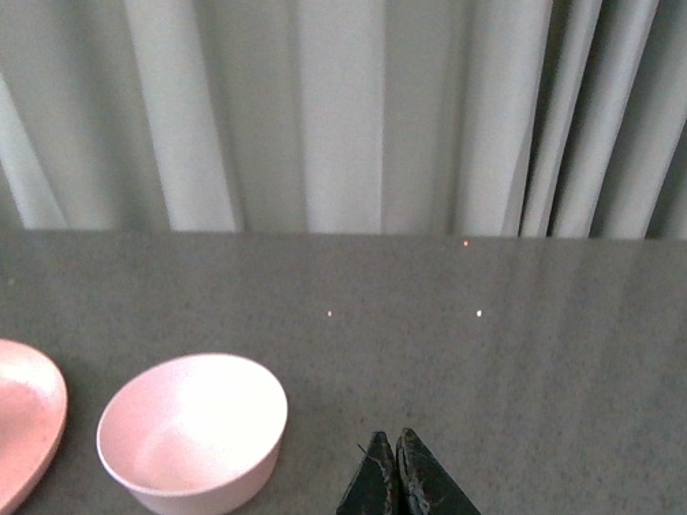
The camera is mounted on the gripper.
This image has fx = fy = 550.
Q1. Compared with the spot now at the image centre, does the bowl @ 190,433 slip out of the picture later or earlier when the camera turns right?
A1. earlier

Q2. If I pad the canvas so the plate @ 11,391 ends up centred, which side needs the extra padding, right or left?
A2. left

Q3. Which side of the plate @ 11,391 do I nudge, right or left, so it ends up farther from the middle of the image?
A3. right

